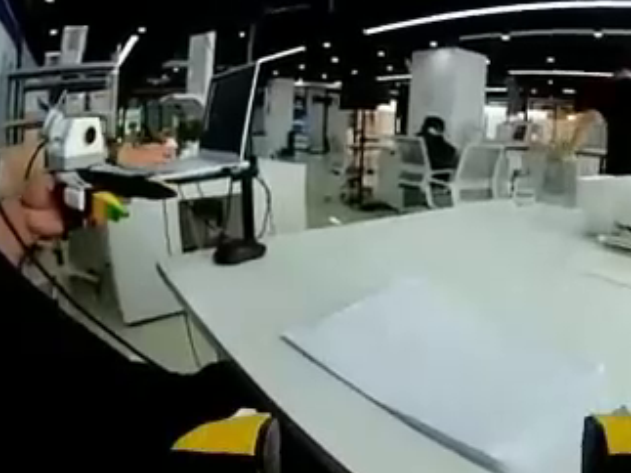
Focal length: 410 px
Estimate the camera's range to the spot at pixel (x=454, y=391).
I'd say 33.7cm.
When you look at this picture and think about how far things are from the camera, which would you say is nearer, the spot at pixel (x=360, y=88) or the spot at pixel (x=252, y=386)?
The spot at pixel (x=252, y=386) is closer.
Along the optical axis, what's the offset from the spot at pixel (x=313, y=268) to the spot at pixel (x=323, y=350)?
Just about -26.2cm.
